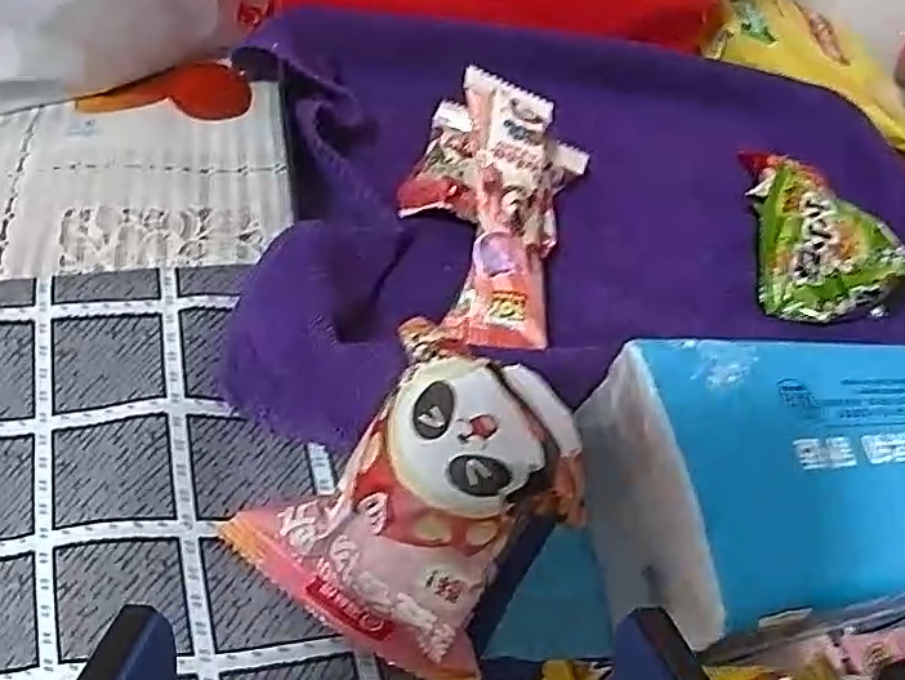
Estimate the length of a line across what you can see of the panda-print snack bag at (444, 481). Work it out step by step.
Actual size ≈ 8.4 cm
Edge pixels: (331, 626), (530, 371)
Size in the image = √((530 - 331)² + (626 - 371)²) = 323 px
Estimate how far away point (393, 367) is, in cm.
21.8
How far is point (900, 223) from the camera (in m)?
0.348
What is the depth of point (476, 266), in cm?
25.4
